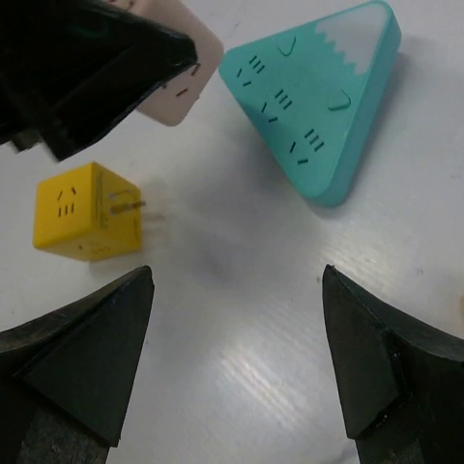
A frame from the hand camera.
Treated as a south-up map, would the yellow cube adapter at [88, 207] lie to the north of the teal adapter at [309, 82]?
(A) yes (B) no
A
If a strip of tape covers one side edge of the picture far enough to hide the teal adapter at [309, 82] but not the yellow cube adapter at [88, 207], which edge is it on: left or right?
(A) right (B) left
A
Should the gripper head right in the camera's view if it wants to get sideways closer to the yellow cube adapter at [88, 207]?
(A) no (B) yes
A
